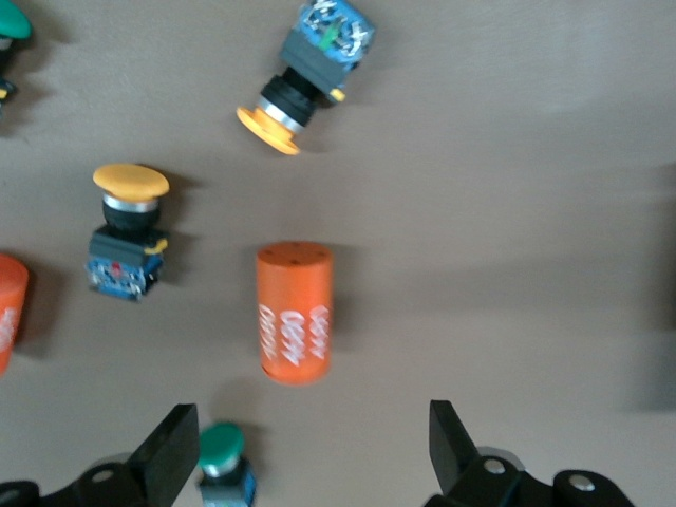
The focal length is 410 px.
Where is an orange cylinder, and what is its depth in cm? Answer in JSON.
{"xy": [294, 269], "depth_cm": 22.8}
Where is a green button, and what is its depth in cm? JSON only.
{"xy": [222, 440], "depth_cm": 30.5}
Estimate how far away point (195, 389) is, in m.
0.310
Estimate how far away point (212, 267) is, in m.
0.274
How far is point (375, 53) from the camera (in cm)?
22.4
